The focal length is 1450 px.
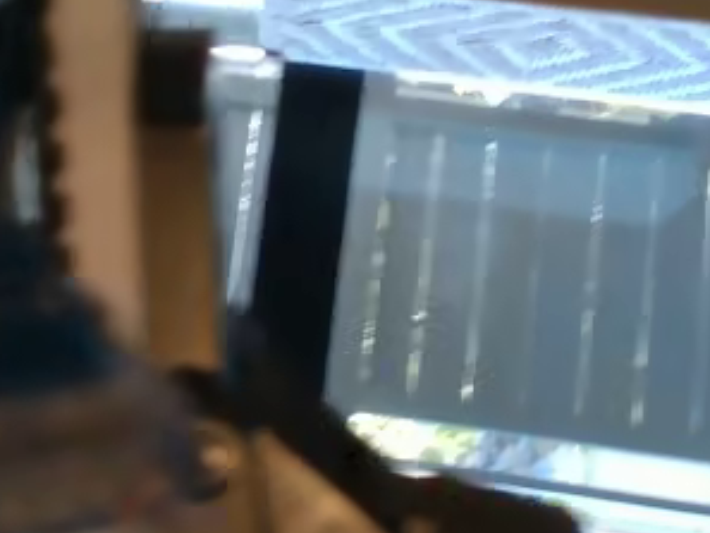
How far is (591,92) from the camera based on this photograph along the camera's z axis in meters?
2.334

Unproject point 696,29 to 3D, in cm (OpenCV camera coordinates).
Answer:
(44.6, -31.1, 196.8)

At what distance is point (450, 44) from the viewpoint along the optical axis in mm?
2147

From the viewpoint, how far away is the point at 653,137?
2.484 metres

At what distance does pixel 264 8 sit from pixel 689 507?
108.0cm

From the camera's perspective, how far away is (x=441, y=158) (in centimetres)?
252.0

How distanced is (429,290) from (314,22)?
58.3cm

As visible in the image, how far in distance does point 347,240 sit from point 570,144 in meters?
0.407

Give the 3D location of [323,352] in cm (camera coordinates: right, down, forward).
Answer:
(-5.2, 14.6, 246.2)

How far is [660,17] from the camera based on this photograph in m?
1.931

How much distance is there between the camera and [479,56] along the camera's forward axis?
86.73 inches

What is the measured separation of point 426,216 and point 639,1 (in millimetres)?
680

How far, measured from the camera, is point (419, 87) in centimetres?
255.7

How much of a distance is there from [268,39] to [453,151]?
17.22 inches

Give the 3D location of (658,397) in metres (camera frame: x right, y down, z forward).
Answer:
(0.491, 0.214, 2.439)

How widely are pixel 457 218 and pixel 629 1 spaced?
0.657 metres

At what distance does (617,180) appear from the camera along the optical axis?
97.73 inches

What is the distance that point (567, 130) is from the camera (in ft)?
8.210
